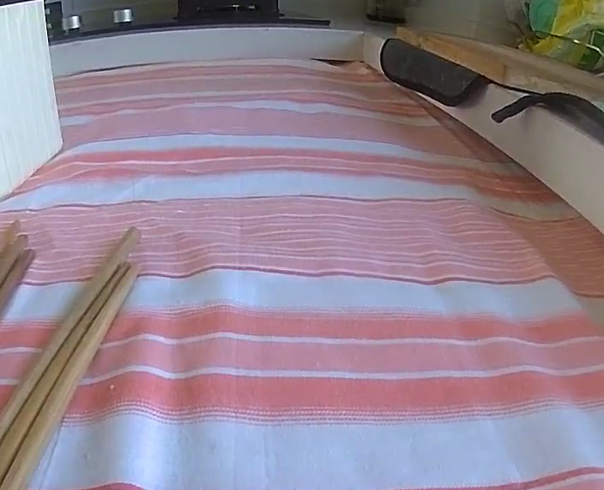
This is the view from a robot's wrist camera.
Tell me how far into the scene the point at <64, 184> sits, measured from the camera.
approx. 306 millimetres
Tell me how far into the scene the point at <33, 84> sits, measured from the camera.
approx. 322 millimetres
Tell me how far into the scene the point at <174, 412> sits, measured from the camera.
approx. 145 millimetres
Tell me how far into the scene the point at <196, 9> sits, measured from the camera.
approx. 893 millimetres
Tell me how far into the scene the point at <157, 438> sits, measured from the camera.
approx. 136 millimetres
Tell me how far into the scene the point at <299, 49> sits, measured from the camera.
approx. 738 millimetres
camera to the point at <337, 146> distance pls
approx. 374 millimetres
